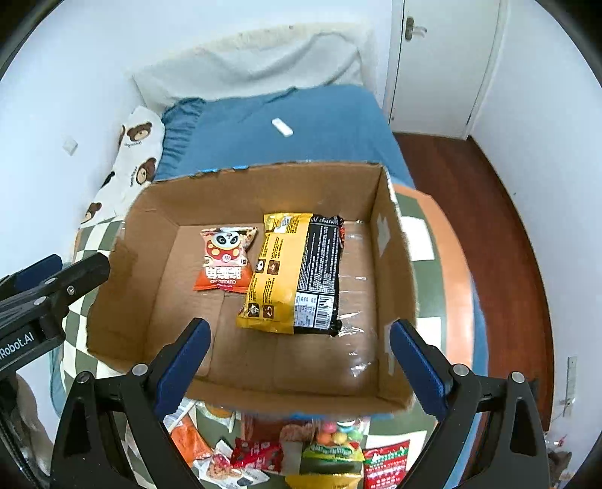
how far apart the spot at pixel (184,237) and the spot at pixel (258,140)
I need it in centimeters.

78.8 centimeters.

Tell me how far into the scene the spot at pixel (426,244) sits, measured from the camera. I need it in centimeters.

27.7 centimeters.

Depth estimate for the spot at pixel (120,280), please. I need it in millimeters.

239 millimeters.

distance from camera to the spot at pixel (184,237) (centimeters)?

34.8 centimeters.

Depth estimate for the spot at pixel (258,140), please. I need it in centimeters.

96.6 centimeters.

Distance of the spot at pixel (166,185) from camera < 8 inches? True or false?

False.

